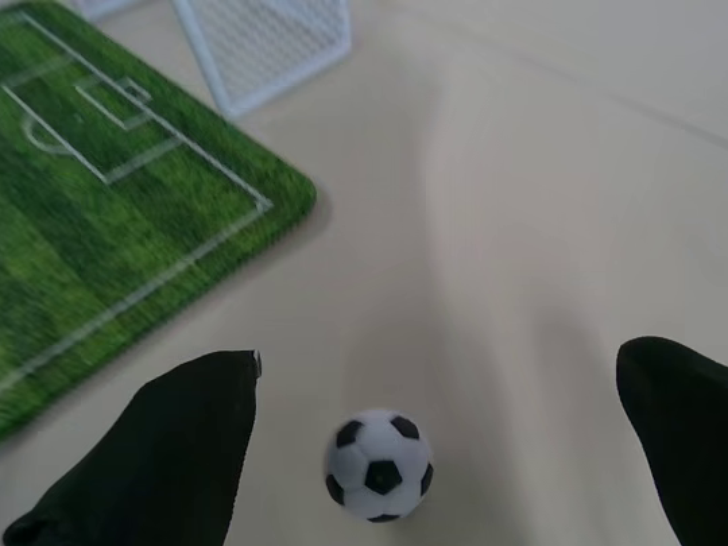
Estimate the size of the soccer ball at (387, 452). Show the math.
Physical size ≈ 2.3 cm
Edges: (347, 510), (410, 421)
Size in the image = √((410 - 347)² + (510 - 421)²) = 109 px
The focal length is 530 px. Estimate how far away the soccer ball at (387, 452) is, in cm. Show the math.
Distance = focal length · physical size / size in the image = 530 · 2.3 / 109 = 11.2 cm
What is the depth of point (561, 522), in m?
0.121
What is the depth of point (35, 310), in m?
0.160
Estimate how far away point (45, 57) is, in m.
0.233
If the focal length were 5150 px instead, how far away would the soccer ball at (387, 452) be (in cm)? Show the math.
Distance = focal length · physical size / size in the image = 5150 · 2.3 / 109 = 108.7 cm
